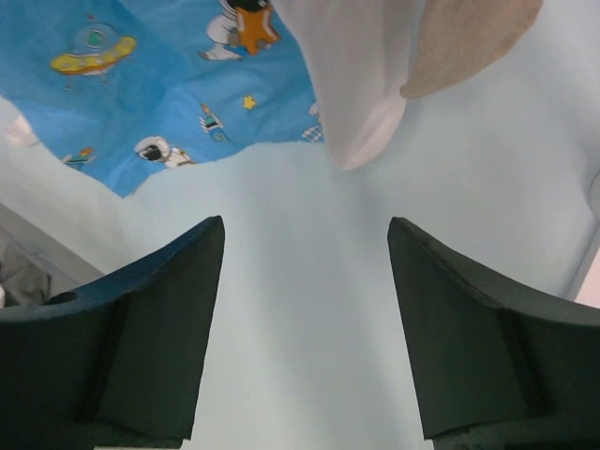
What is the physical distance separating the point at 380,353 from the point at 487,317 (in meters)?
0.263

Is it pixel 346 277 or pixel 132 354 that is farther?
pixel 346 277

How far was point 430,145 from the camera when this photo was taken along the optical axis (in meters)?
0.343

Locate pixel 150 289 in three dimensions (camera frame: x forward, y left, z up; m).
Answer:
(0.082, 0.034, -0.012)

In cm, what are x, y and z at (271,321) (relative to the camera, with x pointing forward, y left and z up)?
(35.6, 2.9, -8.2)

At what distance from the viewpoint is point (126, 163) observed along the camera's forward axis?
311 millimetres

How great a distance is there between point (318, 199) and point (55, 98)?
227mm

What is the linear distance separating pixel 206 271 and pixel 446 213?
0.263 metres

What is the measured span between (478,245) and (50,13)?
0.340 m

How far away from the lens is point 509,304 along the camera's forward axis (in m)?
0.070

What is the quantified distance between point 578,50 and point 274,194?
0.312 metres

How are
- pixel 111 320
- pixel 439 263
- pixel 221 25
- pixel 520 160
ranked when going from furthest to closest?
pixel 520 160
pixel 221 25
pixel 439 263
pixel 111 320

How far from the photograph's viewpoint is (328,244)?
1.161 ft

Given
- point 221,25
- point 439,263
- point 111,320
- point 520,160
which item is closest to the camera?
point 111,320

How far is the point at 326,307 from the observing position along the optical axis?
34.1 centimetres

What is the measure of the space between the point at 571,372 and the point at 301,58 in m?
0.245

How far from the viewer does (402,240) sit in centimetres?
12.9

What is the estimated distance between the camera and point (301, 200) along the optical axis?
1.217 feet

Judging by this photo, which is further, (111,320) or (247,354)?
(247,354)

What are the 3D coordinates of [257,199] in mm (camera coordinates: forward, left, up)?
(380, 46, 39)

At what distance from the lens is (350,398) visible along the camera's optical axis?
31.8 centimetres

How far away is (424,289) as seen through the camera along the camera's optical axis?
0.107 metres

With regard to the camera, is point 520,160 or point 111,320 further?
point 520,160
